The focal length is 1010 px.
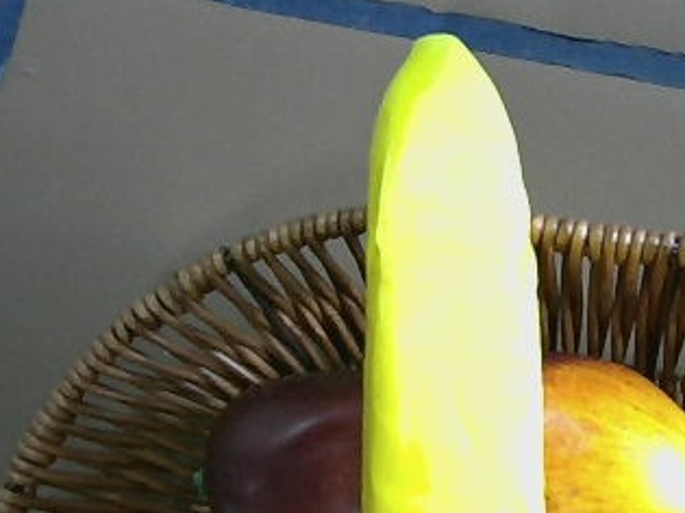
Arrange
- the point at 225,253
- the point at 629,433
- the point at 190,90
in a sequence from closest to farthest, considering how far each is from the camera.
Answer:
the point at 629,433
the point at 225,253
the point at 190,90

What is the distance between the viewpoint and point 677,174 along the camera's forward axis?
268mm

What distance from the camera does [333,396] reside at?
0.230 m

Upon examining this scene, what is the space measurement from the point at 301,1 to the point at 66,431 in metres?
0.138

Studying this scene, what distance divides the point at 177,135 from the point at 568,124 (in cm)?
11.7

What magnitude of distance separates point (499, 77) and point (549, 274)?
0.236 feet

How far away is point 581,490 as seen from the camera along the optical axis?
0.211m

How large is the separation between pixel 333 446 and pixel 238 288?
2.29 inches

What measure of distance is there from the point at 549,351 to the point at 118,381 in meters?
0.112

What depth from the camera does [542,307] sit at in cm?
24.9

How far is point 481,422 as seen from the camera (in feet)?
0.614

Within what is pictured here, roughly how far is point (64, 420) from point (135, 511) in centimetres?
3.6

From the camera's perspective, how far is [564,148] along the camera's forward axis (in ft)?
0.909

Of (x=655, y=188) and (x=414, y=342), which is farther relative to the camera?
(x=655, y=188)

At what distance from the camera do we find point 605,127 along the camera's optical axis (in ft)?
0.900

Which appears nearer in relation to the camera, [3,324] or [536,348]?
[536,348]

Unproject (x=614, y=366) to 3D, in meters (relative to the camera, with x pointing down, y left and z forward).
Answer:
(0.026, -0.063, 0.229)

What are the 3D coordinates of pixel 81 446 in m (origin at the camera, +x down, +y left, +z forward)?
(0.050, 0.068, 0.275)

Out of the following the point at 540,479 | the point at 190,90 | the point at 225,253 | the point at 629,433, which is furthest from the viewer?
the point at 190,90

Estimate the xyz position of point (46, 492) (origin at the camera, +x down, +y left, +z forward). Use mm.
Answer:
(61, 76, 274)

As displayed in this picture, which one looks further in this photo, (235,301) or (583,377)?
(235,301)

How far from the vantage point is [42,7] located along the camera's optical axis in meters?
0.326

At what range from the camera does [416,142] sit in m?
0.207
